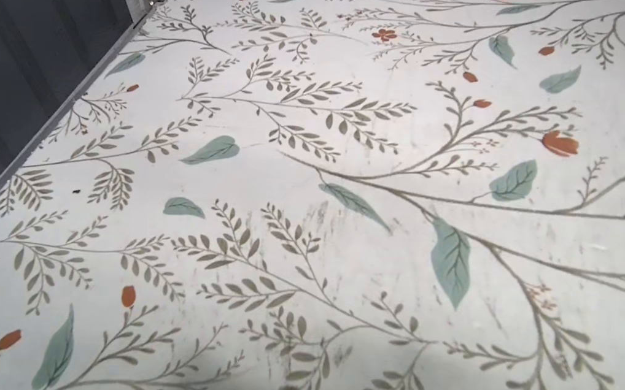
Question: Is the surface at x=108, y=159 at a shallower depth than the surface at x=328, y=246? Answer yes or no.
Answer: No.

Question: Is the surface at x=413, y=114 at a shallower depth than the surface at x=594, y=3? Answer yes or no.
Answer: Yes.

Question: Quick check: how far is the surface at x=433, y=122 from the surface at x=209, y=183? A rough figure will do.
Answer: 12 cm.

Question: How much distance lies between the surface at x=328, y=246 and the surface at x=144, y=195, point to point? A rough figure will do.
Answer: 10 cm.

Question: Find the depth of the surface at x=209, y=183. A rough figure will do.
Answer: 21 cm.

Question: distance from camera to the surface at x=144, y=195? A rough figure will do.
Answer: 20 cm.

